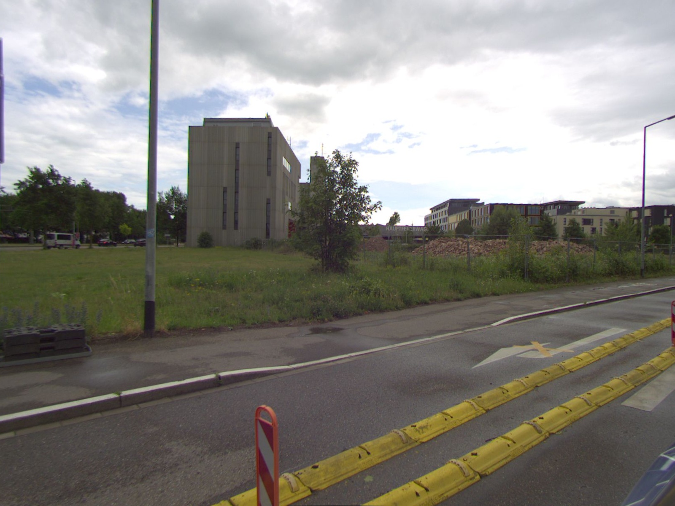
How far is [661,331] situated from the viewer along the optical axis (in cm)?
792

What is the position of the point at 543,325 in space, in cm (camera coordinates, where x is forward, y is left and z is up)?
(846, -415, -141)

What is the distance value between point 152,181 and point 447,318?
245 inches

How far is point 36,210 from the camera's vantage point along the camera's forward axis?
173 feet

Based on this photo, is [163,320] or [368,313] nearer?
[163,320]

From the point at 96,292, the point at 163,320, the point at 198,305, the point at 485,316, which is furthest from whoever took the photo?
the point at 96,292

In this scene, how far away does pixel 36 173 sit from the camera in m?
53.7

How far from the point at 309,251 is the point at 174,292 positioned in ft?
22.9

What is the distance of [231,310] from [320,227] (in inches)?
384

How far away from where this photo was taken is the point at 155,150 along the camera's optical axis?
6.27 metres

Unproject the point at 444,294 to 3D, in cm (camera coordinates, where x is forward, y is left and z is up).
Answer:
(1166, -299, -110)

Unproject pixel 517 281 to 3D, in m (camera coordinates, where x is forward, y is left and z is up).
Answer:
(14.99, -6.44, -0.98)

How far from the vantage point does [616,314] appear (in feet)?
33.6

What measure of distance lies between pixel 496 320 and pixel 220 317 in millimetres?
5702

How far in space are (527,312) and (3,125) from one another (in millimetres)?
10137

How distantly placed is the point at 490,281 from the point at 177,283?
35.4 ft

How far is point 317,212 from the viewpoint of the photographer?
1808 cm

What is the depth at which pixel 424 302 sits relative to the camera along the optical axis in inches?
425

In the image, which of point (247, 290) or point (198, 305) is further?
point (247, 290)

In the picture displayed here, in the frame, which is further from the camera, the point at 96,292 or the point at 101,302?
the point at 96,292

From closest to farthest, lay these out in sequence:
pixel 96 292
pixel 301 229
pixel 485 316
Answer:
pixel 485 316, pixel 96 292, pixel 301 229

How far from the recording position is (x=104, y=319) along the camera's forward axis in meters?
7.13

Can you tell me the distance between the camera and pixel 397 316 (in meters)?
9.05
